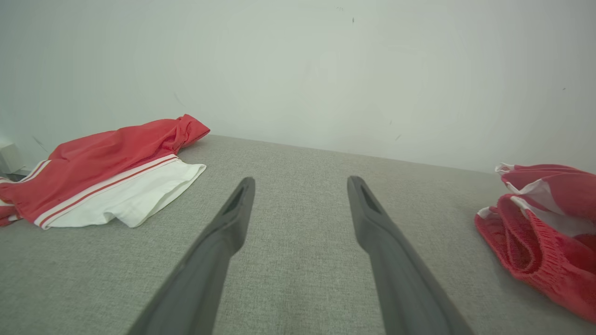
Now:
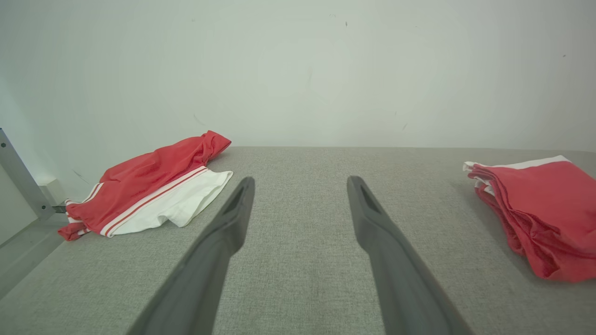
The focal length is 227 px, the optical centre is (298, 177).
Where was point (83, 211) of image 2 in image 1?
[17, 194]
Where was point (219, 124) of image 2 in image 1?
[201, 109]
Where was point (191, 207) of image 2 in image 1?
[147, 204]
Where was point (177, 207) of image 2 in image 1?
[129, 203]
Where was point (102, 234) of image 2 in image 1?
[36, 224]
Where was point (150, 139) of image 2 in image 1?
[123, 114]
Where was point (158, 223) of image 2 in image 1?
[104, 220]
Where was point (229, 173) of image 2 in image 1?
[201, 166]
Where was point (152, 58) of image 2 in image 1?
[134, 24]
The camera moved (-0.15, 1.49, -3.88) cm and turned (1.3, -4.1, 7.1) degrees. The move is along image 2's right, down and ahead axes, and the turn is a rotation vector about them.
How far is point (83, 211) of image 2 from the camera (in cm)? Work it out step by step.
Match in image 1: (17, 194)
Lens distortion: too large to triangulate
Estimated depth ≈ 28.1 cm
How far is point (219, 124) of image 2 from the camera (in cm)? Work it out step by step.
Match in image 1: (201, 109)
Lens distortion: small
Without the rotation = (201, 109) rotated by (-1.3, 4.1, -7.1) degrees = (213, 127)
Parallax in x = 213 - 219 = -6 px, too small to triangulate
Estimated depth ≈ 64.5 cm
